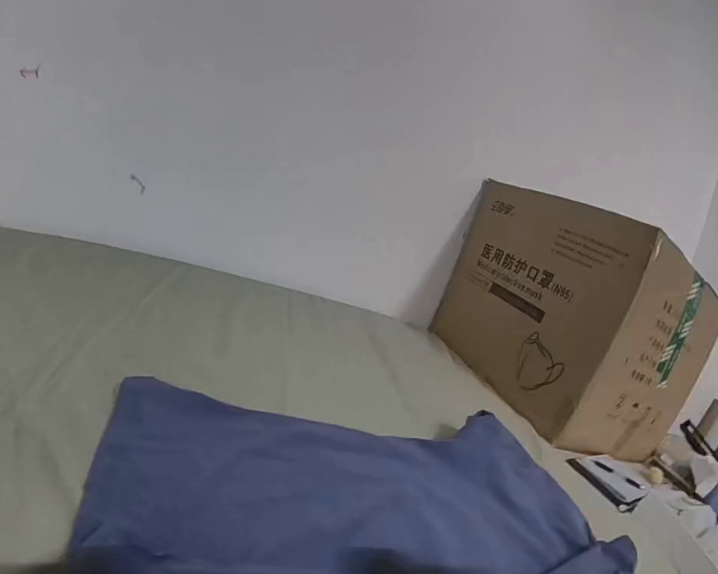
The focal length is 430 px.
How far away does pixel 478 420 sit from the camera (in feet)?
2.054

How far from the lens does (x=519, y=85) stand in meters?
1.248

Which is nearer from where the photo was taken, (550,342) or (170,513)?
(170,513)

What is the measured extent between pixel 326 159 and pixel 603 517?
0.994 metres

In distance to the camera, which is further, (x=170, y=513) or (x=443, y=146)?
(x=443, y=146)

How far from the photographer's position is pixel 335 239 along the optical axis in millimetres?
1185

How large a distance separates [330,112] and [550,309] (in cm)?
70.5

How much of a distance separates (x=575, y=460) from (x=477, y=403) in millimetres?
249

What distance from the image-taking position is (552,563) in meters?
0.430

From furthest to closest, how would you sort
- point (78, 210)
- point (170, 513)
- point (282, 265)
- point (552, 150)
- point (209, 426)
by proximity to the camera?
1. point (552, 150)
2. point (282, 265)
3. point (78, 210)
4. point (209, 426)
5. point (170, 513)

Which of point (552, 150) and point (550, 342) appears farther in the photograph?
point (552, 150)

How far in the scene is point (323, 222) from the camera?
1155 mm

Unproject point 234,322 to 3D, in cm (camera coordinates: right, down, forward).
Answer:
(-22.1, 6.1, 75.0)

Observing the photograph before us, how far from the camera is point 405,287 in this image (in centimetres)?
131.6

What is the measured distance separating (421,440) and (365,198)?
0.750 metres

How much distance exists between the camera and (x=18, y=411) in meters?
0.306

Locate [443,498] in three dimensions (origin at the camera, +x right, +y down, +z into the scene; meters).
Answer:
(0.111, 0.244, 0.476)

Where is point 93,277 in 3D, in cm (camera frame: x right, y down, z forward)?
(-48.7, -3.4, 70.6)

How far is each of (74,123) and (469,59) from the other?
3.490 ft

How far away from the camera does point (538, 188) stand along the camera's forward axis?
54.70 inches

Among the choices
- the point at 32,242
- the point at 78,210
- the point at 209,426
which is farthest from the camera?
the point at 78,210

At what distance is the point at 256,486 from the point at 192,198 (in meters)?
0.822

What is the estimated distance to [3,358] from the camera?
36.7 centimetres
